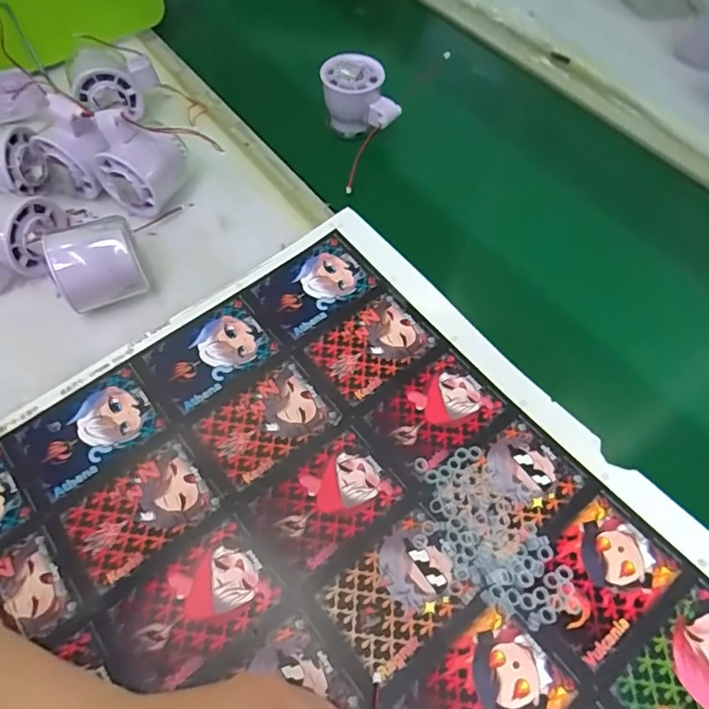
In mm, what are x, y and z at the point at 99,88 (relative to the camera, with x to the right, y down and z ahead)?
(-226, -236, 461)

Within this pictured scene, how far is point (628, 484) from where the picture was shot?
32.1 cm

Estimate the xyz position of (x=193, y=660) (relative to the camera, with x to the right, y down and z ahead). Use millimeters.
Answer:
(-86, 163, 277)

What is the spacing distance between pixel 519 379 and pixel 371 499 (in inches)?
5.29

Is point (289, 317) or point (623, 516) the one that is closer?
point (623, 516)

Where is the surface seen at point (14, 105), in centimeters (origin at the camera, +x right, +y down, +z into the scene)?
(-31.4, -23.0, 47.9)

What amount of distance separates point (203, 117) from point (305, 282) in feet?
0.809

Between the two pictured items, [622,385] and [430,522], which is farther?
[622,385]

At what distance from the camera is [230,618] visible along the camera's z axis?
0.943ft

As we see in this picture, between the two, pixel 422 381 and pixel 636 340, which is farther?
pixel 636 340

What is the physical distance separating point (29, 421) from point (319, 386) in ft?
0.630

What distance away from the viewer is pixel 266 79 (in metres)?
1.157

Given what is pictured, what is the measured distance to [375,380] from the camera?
0.365m

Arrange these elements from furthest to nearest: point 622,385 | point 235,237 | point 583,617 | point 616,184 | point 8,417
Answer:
point 622,385 → point 616,184 → point 235,237 → point 8,417 → point 583,617

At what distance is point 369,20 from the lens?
1.014 meters

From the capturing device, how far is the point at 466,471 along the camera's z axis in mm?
329

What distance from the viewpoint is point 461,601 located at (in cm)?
29.3

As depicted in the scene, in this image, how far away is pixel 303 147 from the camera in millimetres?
1068

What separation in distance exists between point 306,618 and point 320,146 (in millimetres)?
964

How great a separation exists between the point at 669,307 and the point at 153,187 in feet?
1.930

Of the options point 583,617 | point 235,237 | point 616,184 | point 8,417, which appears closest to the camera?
point 583,617

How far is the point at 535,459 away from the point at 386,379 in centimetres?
11.1

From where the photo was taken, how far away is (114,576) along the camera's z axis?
297mm
